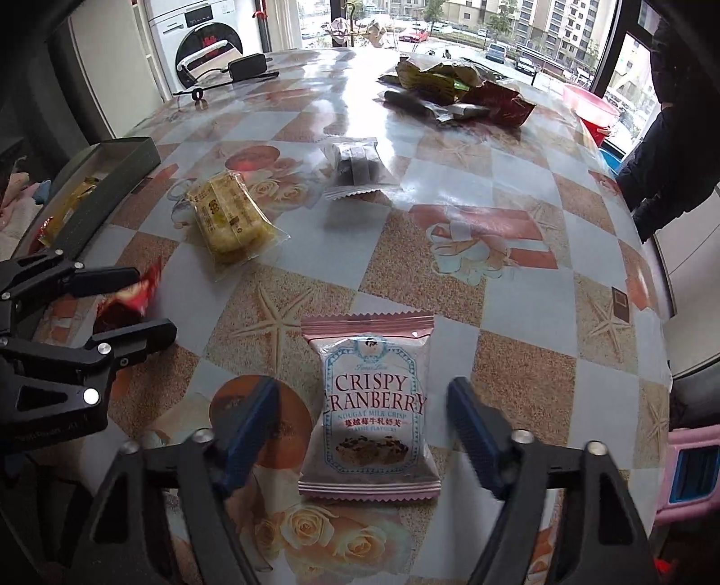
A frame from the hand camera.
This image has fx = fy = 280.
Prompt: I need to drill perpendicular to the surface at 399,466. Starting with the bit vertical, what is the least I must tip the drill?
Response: 33 degrees

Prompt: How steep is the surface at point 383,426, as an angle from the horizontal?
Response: 6 degrees

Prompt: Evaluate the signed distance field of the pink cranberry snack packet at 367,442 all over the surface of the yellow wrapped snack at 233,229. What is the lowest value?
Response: 0.05 m

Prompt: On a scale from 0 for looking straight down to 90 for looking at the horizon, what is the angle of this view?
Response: 29 degrees

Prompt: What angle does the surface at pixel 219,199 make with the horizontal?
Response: 3 degrees

